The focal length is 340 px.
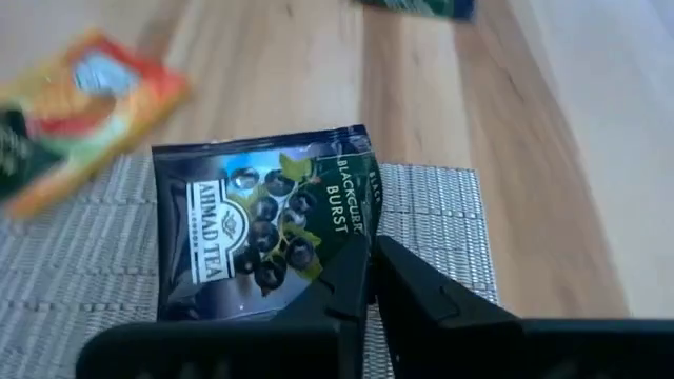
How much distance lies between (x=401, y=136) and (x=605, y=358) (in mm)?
87

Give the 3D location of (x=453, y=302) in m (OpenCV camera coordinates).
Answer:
(0.020, 0.021, 0.063)

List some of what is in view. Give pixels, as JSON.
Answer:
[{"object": "Ahmad blackcurrant sachet", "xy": [258, 227]}]

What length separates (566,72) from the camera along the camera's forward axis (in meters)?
0.132

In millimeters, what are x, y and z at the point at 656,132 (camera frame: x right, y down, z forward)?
(113, -21, 123)

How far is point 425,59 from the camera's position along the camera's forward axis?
0.129 m

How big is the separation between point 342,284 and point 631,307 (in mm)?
87

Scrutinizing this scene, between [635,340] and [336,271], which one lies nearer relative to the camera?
[635,340]

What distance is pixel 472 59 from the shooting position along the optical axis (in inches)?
5.15

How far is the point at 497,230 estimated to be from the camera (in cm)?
10.3

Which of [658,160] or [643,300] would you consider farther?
[658,160]

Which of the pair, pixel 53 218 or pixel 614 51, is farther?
pixel 614 51

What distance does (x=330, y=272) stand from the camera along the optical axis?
7.8 cm

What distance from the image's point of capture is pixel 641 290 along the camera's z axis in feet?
0.322

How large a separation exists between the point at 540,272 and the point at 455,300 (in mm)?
50

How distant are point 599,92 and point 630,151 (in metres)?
0.026

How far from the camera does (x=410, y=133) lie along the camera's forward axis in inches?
4.52

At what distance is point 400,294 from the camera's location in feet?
0.250
